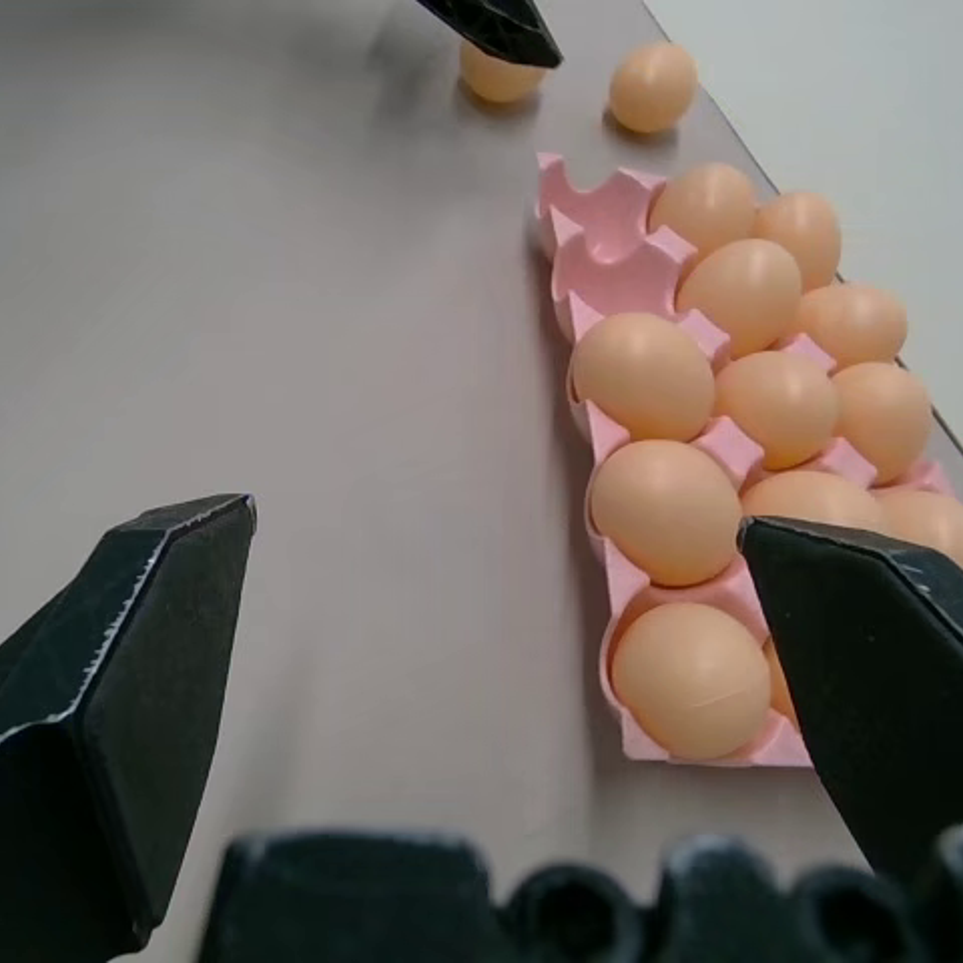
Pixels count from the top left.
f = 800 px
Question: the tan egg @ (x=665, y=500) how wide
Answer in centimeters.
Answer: 4.3 cm.

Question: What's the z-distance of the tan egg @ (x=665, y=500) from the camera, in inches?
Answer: 8.4 in.

